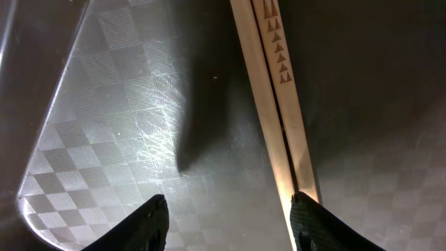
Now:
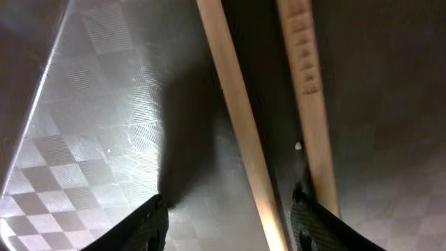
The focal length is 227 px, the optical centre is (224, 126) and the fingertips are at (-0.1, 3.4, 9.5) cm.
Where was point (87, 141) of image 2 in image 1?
[100, 125]
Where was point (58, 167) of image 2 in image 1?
[75, 149]
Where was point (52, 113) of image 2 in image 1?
[71, 101]
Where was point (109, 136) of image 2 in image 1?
[119, 120]
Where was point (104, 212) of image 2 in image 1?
[114, 190]
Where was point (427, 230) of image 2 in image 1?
[399, 204]
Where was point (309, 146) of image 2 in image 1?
[287, 128]
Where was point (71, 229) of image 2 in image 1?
[84, 207]
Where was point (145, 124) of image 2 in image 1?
[150, 110]
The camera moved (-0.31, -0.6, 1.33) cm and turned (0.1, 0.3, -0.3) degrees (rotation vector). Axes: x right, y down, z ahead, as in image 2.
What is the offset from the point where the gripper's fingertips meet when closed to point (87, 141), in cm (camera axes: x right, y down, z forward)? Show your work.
In image 1: (100, 125)
Lens distortion: small
With the camera's turn undone = (100, 125) rotated by (-0.1, -0.3, 0.3) degrees = (98, 125)
Parallax in y = 125 − 141 = -16 px
Pixels from centre = 125 − 126 = -1 px
Depth = (focal length × move down − pixels from centre × move ahead) / parallax = (227 × (-0.6) − (-1) × 1.33) / (-16) = (-136.2 − (-1.33)) / (-16) = -134.87 / (-16) = 8.4 cm
Right of the camera = (x − centre x) × depth / focal length = (87 − 224) × 8.4 / 227 = -5.1 cm
Down from the camera = (y − centre y) × depth / focal length = (141 − 126) × 8.4 / 227 = 0.6 cm
From the fingertips = (right, down, depth) − fingertips = (-5.1, 0.6, 8.4) − (-0.1, 3.4, 9.5) = (-5.0, -2.8, -1.1) cm
If I closed now, would that point be between the fingertips? no
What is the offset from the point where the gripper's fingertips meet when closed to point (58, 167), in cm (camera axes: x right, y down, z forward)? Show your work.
In image 1: (75, 149)
Lens distortion: small
With the camera's turn undone = (75, 149) rotated by (-0.1, -0.3, 0.3) degrees = (73, 149)
Parallax in y = 149 − 167 = -18 px
Pixels from centre = 149 − 126 = 23 px
Depth = (focal length × move down − pixels from centre × move ahead) / parallax = (227 × (-0.6) − 23 × 1.33) / (-18) = (-136.2 − 30.59) / (-18) = -166.79 / (-18) = 9.3 cm
Right of the camera = (x − centre x) × depth / focal length = (58 − 224) × 9.3 / 227 = -6.8 cm
Down from the camera = (y − centre y) × depth / focal length = (167 − 126) × 9.3 / 227 = 1.7 cm
From the fingertips = (right, down, depth) − fingertips = (-6.8, 1.7, 9.3) − (-0.1, 3.4, 9.5) = (-6.7, -1.7, -0.2) cm
If I closed now, would that point be between the fingertips? no
